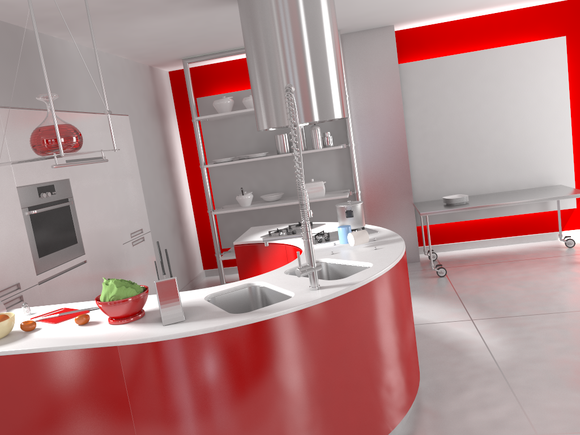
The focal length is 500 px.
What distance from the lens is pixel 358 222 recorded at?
3315 millimetres

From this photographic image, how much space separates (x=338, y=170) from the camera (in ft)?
18.8

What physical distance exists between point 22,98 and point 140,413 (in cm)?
246

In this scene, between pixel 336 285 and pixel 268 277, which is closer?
pixel 336 285

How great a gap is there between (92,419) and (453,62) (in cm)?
485

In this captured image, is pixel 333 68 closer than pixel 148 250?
Yes

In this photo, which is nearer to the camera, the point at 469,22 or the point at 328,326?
the point at 328,326

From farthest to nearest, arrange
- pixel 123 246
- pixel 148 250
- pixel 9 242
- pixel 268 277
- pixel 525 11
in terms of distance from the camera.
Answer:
pixel 525 11 → pixel 148 250 → pixel 123 246 → pixel 9 242 → pixel 268 277

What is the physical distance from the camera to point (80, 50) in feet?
13.8

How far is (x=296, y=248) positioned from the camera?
334 centimetres

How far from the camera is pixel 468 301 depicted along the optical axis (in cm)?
428

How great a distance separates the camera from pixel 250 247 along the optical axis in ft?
12.1

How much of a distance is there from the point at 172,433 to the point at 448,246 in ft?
15.2

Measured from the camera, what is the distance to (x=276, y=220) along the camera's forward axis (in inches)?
233

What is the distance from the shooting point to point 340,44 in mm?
5165

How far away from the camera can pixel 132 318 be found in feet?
7.14

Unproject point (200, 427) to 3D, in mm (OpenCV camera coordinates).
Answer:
(-360, 843, 2012)

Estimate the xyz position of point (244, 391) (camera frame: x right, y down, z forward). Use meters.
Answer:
(-0.18, 0.70, 2.02)

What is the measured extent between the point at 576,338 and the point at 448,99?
2968 millimetres

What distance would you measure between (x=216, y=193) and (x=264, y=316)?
410 cm

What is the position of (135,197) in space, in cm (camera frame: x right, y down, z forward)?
(-150, -19, 487)

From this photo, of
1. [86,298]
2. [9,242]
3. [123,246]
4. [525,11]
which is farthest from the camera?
[525,11]

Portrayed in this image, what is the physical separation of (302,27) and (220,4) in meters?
0.88
